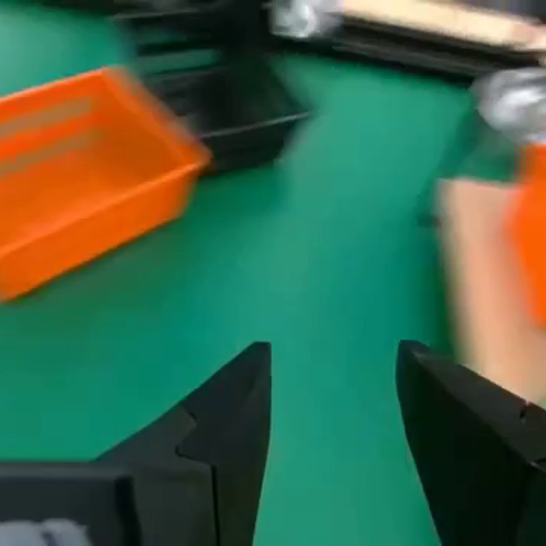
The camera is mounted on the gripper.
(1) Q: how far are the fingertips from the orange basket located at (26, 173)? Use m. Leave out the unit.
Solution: 0.310
